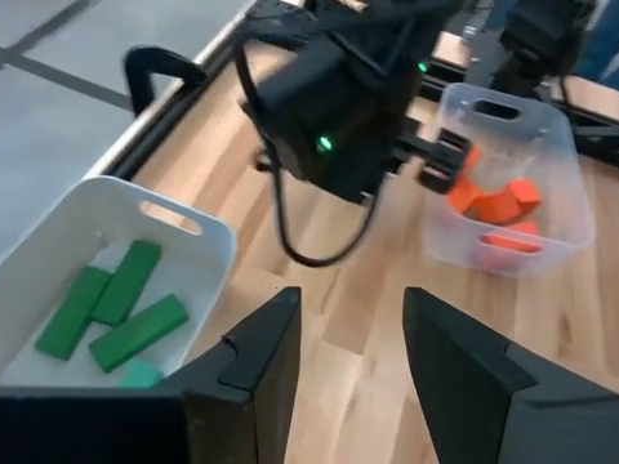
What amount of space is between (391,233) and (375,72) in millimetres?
217

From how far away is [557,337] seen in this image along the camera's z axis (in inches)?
15.50

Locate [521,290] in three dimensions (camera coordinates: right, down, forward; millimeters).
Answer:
(217, 60, 418)

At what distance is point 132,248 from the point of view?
14.68 inches

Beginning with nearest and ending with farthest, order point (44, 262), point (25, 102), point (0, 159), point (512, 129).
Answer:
point (44, 262)
point (512, 129)
point (0, 159)
point (25, 102)

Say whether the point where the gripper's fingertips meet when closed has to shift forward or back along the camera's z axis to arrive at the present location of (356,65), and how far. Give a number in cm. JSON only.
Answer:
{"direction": "forward", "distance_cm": 13.8}

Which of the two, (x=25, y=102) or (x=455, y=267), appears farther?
(x=25, y=102)

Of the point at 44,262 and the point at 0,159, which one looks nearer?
the point at 44,262

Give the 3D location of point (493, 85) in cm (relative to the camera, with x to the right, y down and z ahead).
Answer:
(23.5, -18.7, 52.6)

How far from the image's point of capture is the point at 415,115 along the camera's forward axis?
0.55 metres

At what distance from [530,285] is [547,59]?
0.26m

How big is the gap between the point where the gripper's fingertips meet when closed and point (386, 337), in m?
0.28

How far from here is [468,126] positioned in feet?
1.63

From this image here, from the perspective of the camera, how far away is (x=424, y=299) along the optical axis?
96 mm

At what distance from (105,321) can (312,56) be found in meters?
0.26

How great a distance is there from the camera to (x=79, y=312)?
336mm

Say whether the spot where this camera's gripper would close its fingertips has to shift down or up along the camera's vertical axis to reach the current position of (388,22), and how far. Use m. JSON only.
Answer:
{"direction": "up", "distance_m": 0.146}

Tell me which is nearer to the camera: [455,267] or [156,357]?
[156,357]

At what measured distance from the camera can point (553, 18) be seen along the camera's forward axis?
1.430ft

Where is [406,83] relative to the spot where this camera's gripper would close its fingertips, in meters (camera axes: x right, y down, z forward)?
(0.047, -0.111, 0.146)

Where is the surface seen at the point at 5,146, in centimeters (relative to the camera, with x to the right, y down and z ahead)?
(-105.3, -29.7, 146.9)

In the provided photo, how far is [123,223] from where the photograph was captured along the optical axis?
367 mm

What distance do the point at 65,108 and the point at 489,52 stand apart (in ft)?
5.12

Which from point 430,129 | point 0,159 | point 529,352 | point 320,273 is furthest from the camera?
point 0,159

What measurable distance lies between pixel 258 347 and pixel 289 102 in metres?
0.20

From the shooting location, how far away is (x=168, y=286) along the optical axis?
37.0 cm

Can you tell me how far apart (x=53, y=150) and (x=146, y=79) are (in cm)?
121.4
